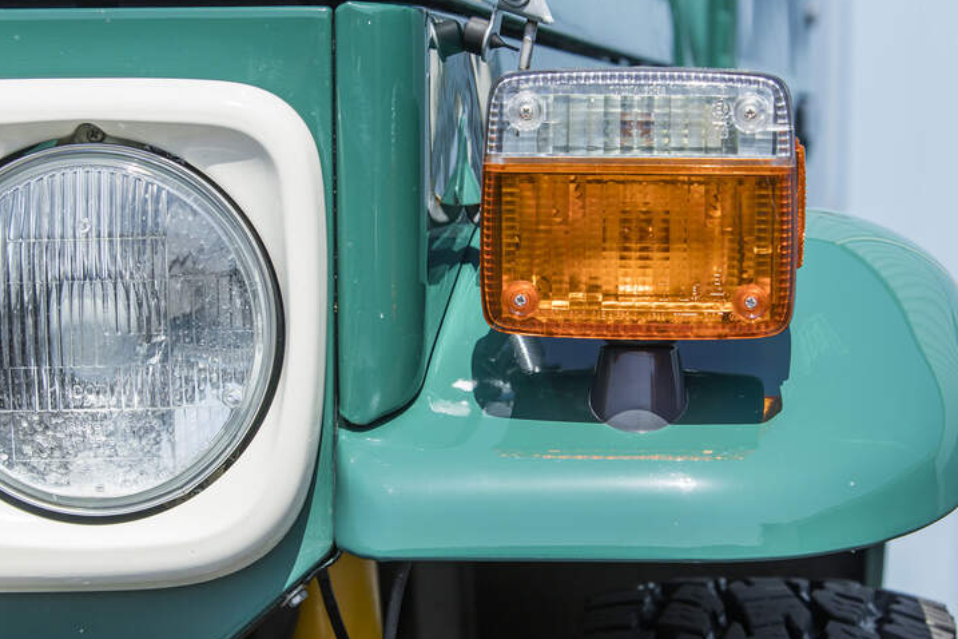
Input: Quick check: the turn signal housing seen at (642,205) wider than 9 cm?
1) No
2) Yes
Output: 2
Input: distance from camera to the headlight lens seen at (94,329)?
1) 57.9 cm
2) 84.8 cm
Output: 2
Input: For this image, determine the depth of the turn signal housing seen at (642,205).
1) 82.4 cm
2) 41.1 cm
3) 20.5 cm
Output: 1
